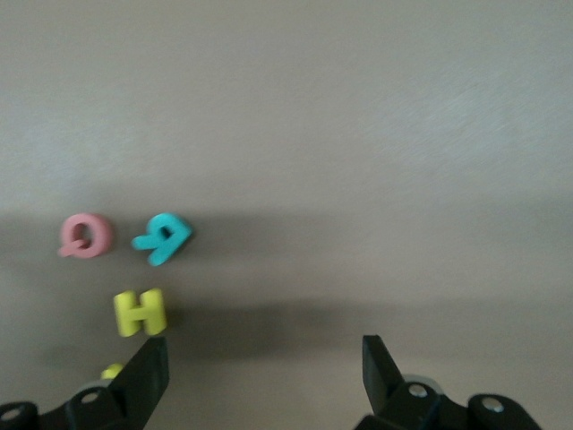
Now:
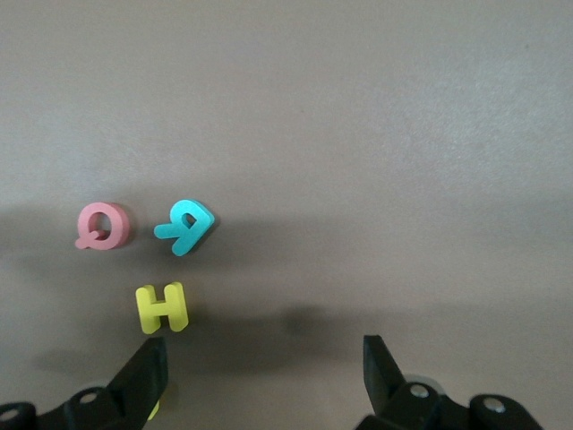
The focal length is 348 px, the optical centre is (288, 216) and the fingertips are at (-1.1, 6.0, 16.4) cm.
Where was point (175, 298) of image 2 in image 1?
[153, 303]
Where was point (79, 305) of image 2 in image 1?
[62, 307]
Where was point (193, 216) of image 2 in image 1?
[171, 228]
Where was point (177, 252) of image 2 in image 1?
[154, 262]
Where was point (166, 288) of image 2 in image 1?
[145, 295]
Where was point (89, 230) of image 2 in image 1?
[72, 239]
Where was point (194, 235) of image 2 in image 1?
[171, 246]
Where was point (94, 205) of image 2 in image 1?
[77, 216]
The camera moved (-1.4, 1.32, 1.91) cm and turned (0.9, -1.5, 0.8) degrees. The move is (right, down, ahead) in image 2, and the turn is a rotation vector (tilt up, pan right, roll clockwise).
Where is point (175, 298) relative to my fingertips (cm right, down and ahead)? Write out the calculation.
Same point in image 1: (153, 303)
Lens distortion: small
Without the rotation = (153, 303) rotated by (-0.9, 1.5, -0.8) degrees = (164, 310)
Disparity in y = 310 - 298 = 12 px
Pixels from centre = 310 - 216 = 94 px
Depth = (focal length · move down - pixels from centre · move ahead) / disparity = (348 · 1.32 - 94 · 1.91) / 12 = (459.36 - 179.54) / 12 = 279.82 / 12 = 23.3 cm
Right of the camera = (x - centre x) · depth / focal length = (175 - 288) · 23.3 / 348 = -7.6 cm
Down from the camera = (y - centre y) · depth / focal length = (298 - 216) · 23.3 / 348 = 5.5 cm
From the fingertips = (right, down, depth) - fingertips = (-7.6, 5.5, 23.3) - (-1.1, 6.0, 16.4) = (-6.5, -0.5, 6.9) cm
Between the fingers? no
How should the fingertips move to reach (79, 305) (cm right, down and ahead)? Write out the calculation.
Same point in image 1: (62, 307)
Lens distortion: small, but the point shifts too little to triangulate reliably
Depth ≈ 24.3 cm
Right of the camera ≈ -14.8 cm
Down from the camera ≈ 6.3 cm
From the fingertips = (right, down, depth) - fingertips = (-14.8, 6.3, 24.3) - (-1.1, 6.0, 16.4) = (-13.7, 0.3, 7.9) cm
Between the fingers? no
